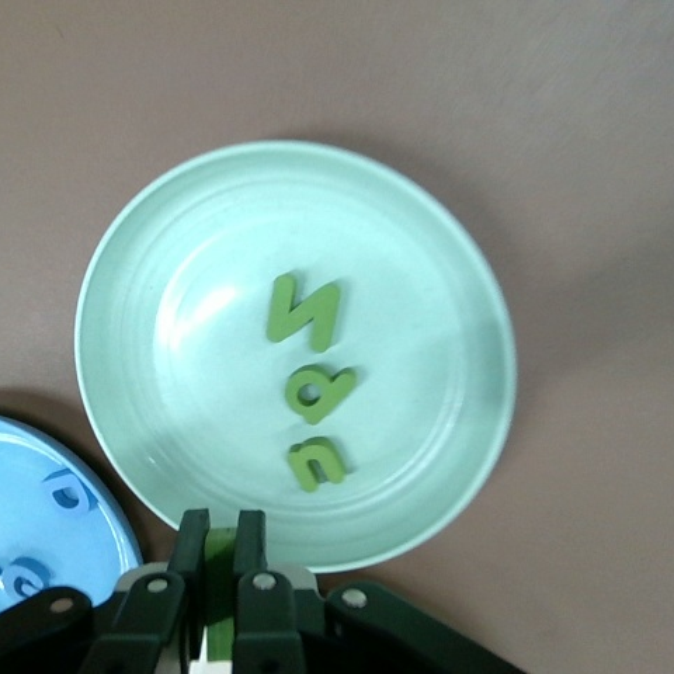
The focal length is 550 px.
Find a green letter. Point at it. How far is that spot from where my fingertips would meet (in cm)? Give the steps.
Where the fingertips would meet: pixel (224, 537), depth ≈ 16.4 cm
Green letter: pixel (289, 316), depth ≈ 24.6 cm
Forward = object depth − fingertip depth = 24.6 − 16.4 = 8.2 cm
Right of the fingertips ≈ 2.4 cm
Down from the fingertips ≈ -7.0 cm
Distance = √(forward² + right² + down²) = √(8.2² + 2.4² + (-7.0)²) = 11.0 cm
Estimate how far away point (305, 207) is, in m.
0.236
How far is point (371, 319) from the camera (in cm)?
24.3
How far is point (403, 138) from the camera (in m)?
0.227
